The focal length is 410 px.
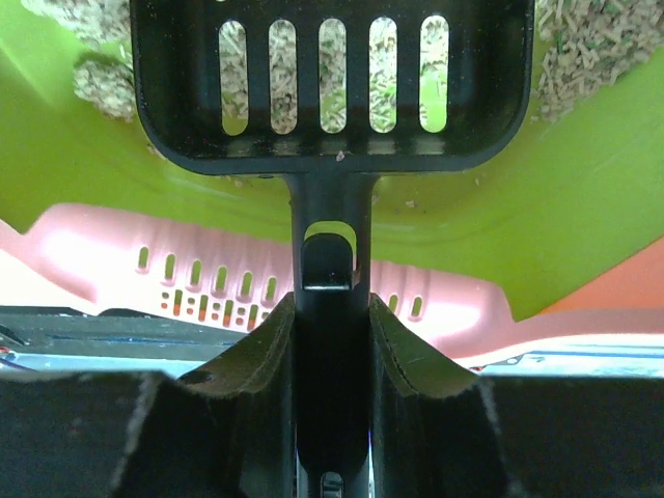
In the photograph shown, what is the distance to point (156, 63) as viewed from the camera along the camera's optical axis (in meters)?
0.113

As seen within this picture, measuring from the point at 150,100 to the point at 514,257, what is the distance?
0.172 meters

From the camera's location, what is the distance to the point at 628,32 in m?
0.158

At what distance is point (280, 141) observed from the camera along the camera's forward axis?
121 millimetres

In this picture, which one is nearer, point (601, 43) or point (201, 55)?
point (201, 55)

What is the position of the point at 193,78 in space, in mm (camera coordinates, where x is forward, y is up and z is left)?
(123, 53, 44)

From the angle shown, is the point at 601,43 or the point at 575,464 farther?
the point at 601,43

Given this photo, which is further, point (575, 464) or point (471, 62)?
point (471, 62)

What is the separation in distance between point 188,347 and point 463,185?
0.395 m

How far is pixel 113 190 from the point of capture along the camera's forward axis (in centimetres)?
23.2

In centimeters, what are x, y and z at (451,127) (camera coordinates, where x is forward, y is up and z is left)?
(12.3, 3.8, -3.5)

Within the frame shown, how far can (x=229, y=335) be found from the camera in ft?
1.526

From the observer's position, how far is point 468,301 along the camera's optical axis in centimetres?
19.8

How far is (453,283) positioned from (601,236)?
66mm

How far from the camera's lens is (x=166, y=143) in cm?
11.3

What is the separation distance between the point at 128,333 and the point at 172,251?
0.359 m

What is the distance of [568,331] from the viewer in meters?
0.154

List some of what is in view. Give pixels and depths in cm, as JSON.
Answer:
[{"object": "black slotted scoop", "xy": [332, 93], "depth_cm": 12.6}, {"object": "green inner wall", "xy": [581, 197], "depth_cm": 18.3}, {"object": "slotted pink ledge", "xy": [208, 272], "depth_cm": 19.6}]
